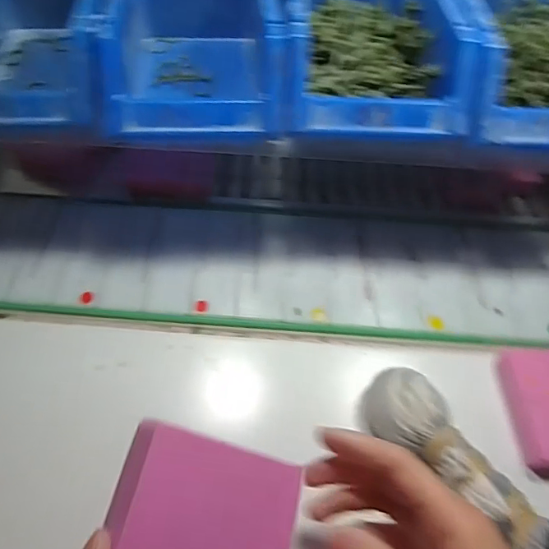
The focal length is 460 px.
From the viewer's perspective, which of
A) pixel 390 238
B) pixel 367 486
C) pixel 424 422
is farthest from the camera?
pixel 390 238

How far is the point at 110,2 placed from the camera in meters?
0.30

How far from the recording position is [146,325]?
0.38 metres

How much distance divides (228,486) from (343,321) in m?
0.18

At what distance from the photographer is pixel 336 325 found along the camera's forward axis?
387 millimetres

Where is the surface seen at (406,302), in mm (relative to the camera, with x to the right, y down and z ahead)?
(108, 20, 404)

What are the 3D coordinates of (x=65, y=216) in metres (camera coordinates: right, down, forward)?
(-0.199, -0.056, 0.419)

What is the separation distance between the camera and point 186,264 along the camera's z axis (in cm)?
40.7

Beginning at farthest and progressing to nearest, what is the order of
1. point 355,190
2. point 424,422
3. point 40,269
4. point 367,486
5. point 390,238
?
point 355,190, point 390,238, point 40,269, point 424,422, point 367,486

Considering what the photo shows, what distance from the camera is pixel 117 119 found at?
29.9 cm

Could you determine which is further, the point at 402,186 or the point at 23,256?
the point at 402,186

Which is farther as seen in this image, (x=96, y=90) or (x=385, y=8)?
(x=385, y=8)

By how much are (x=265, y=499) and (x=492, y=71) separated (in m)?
0.29

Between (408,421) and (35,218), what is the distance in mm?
355

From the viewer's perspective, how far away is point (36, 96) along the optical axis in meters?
0.30

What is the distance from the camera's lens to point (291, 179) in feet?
1.56

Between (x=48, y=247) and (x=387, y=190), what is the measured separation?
0.34 metres

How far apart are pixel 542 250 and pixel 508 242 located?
3.0cm

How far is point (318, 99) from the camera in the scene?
310 mm

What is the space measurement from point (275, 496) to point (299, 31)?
11.06 inches

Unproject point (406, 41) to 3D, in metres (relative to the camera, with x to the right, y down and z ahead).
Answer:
(0.103, -0.186, 0.362)

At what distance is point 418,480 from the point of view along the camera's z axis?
24.0 centimetres
